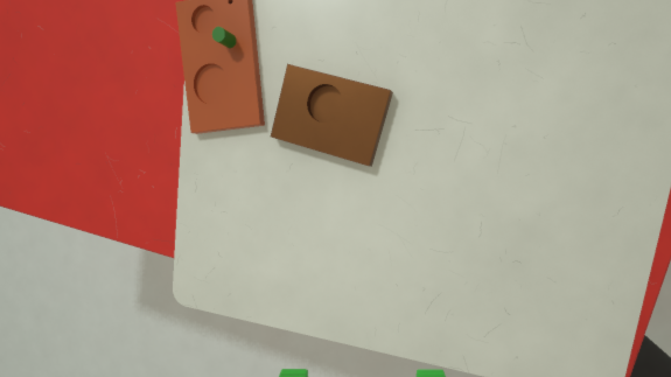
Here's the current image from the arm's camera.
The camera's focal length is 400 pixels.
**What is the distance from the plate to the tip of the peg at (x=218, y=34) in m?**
0.02

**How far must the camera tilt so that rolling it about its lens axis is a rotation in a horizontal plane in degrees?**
18

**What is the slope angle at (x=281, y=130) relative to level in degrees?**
0

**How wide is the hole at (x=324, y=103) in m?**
0.03

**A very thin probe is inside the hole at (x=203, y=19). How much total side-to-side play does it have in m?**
0.02

